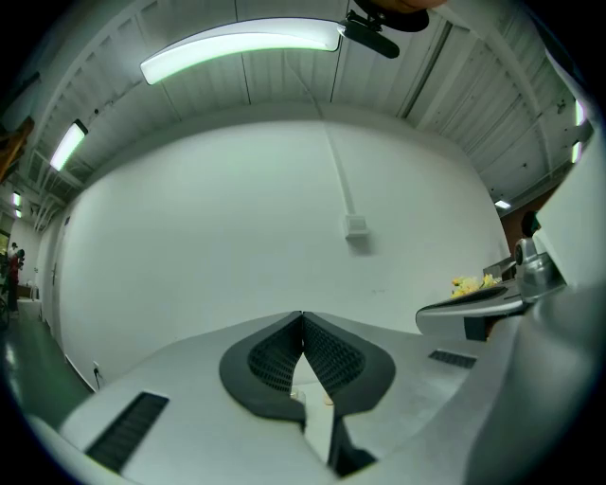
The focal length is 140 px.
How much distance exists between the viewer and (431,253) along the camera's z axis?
0.575m

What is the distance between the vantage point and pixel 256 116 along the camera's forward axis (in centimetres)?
83.3

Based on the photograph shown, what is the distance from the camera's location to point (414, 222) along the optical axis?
620 mm

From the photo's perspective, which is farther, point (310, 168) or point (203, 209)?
point (310, 168)

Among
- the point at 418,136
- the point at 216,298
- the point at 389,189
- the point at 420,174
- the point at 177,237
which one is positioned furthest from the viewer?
the point at 418,136

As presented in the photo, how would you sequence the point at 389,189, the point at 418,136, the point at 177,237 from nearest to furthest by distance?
the point at 177,237, the point at 389,189, the point at 418,136

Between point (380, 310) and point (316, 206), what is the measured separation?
1.629 feet

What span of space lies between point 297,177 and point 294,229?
27.4 cm

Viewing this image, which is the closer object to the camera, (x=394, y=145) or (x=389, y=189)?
(x=389, y=189)

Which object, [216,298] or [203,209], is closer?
[216,298]

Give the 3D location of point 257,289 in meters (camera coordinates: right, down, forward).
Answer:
(-0.169, 0.172, 0.491)

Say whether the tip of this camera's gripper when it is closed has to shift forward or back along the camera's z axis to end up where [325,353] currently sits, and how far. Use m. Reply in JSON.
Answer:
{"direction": "back", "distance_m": 0.035}

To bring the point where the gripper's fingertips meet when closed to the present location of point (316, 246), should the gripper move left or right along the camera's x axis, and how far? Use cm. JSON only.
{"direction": "right", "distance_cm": 4.3}

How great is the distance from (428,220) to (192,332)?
4.057 ft

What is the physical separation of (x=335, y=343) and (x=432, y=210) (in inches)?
38.14

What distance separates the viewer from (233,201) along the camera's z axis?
595 mm

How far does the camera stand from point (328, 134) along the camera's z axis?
783 millimetres

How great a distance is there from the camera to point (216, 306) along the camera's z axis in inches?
18.18

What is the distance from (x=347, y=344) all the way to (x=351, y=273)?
19.57 inches

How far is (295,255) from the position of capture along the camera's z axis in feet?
1.760

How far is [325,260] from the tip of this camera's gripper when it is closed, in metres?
0.433

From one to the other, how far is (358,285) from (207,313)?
585 mm

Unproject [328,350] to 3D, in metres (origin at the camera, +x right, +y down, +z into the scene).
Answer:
(0.015, 0.066, 0.073)

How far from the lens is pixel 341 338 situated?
0.066 metres

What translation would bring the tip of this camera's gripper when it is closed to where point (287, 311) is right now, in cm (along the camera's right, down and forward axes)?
(-6.5, 19.0, 36.2)

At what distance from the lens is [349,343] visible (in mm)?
61

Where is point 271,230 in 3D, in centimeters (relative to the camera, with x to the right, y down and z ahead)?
(-12.9, -4.6, 56.1)
